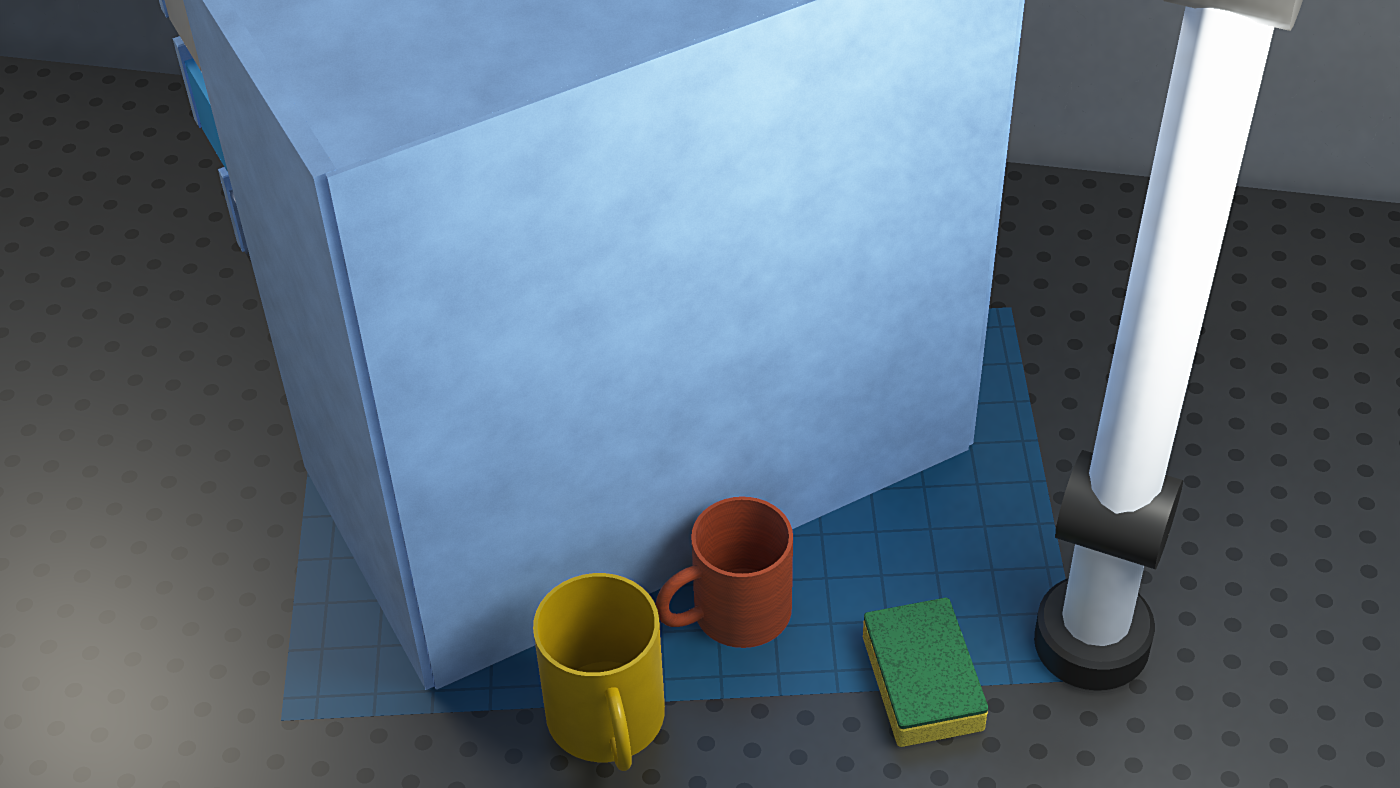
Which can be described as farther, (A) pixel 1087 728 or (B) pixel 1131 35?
(B) pixel 1131 35

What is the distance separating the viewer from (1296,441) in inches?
65.82

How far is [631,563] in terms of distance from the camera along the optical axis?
154.7 cm

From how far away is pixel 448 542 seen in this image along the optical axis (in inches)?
55.98

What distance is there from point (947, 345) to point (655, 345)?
0.275 meters

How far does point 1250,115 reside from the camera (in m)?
1.183

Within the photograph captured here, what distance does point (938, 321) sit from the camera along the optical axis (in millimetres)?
1533

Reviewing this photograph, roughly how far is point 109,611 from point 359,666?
206 mm

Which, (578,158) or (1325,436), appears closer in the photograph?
(578,158)

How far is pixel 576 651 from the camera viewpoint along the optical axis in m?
1.520

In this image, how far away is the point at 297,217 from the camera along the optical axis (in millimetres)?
1249

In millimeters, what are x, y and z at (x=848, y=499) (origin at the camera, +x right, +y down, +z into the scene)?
(117, 83, 1635)

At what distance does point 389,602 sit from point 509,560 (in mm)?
117

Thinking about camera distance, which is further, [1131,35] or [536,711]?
[1131,35]

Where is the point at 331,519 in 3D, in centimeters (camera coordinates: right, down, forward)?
(-29.3, 10.0, 164.1)

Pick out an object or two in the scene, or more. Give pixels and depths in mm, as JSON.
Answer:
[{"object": "mug", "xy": [735, 596], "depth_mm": 1502}]

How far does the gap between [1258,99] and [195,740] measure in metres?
1.093

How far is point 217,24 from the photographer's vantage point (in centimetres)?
124.4
